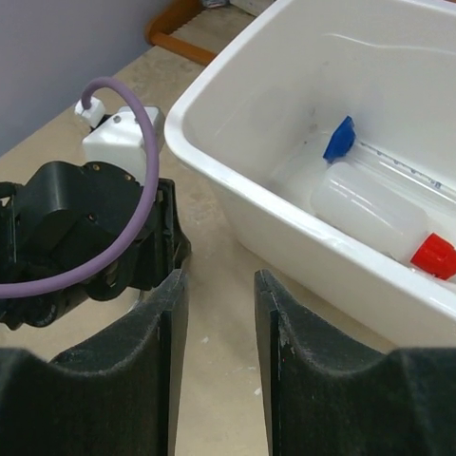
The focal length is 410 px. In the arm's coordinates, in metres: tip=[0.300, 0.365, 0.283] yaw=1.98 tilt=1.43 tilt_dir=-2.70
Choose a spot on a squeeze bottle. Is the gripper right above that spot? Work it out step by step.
Squeeze bottle: pixel (352, 201)
Where the gripper would land: (280, 395)
Error right in the image ~ 0.087 m
Error up in the image ~ 0.168 m
Image right, in the arm's axes = (cos(yaw), sin(yaw)) = (cos(1.98), sin(1.98)) = (-0.398, 0.917)
Image up, in the arm's axes = (-sin(yaw), cos(yaw)) = (-0.917, -0.398)
Move = error right * image right + error up * image up = 0.087 * (-0.398, 0.917) + 0.168 * (-0.917, -0.398) = (-0.189, 0.013) m
Target = tip + move = (0.300, 0.365) + (-0.189, 0.013) = (0.111, 0.378) m
Distance to move = sqrt((-0.189)**2 + 0.013**2) = 0.189 m
Lined up (within 0.02 m)? 0.189 >= 0.02, so no
